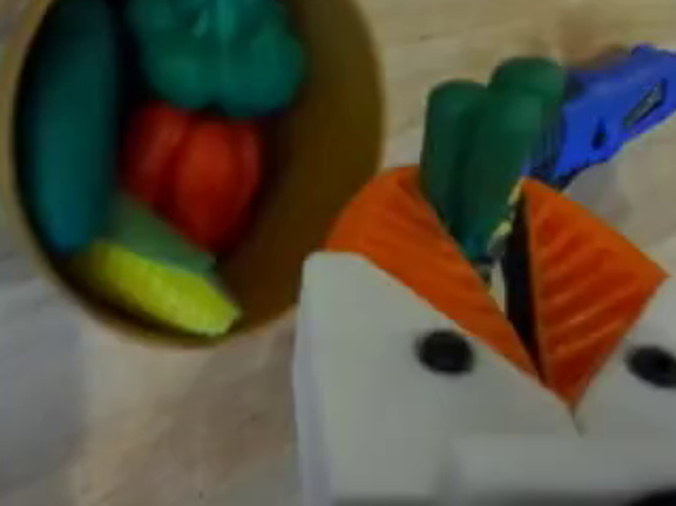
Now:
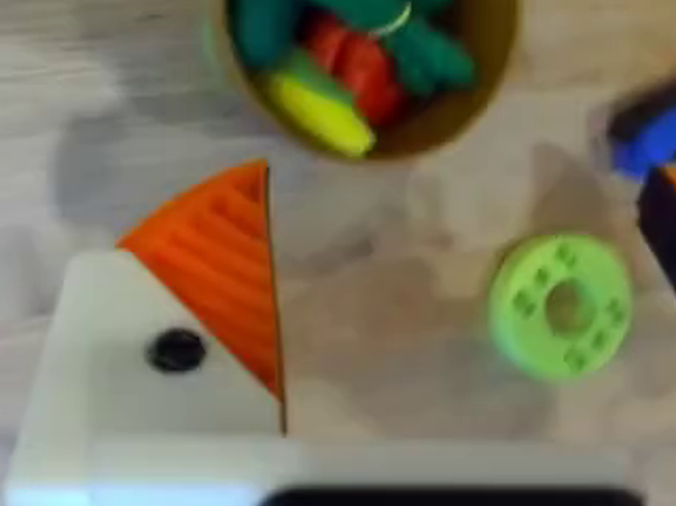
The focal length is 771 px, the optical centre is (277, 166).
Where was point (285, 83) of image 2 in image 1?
[108, 256]
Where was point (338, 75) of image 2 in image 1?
[168, 210]
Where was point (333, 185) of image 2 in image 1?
hidden
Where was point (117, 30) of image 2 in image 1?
out of view
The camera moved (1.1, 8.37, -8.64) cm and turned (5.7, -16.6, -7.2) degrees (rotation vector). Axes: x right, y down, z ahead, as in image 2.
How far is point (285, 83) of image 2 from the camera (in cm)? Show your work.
In image 1: (108, 256)
Lens distortion: small
With the camera's turn undone = (108, 256) rotated by (-5.7, 16.6, 7.2) degrees = (318, 324)
Parallax in y = 324 - 83 = 241 px
Pixels from centre = 324 - 166 = 158 px
Depth = (focal length * move down - pixels from centre * move ahead) / parallax = (771 * 8.37 - 158 * (-8.64)) / 241 = (6453.27 - (-1365.12)) / 241 = 7818.39 / 241 = 32.4 cm
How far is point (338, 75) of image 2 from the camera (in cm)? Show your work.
In image 1: (168, 210)
Lens distortion: small
With the camera's turn undone = (168, 210) rotated by (-5.7, 16.6, 7.2) degrees = (383, 288)
Parallax in y = 288 - 75 = 213 px
Pixels from centre = 288 - 166 = 122 px
Depth = (focal length * move down - pixels from centre * move ahead) / parallax = (771 * 8.37 - 122 * (-8.64)) / 213 = (6453.27 - (-1054.08)) / 213 = 7507.35 / 213 = 35.2 cm
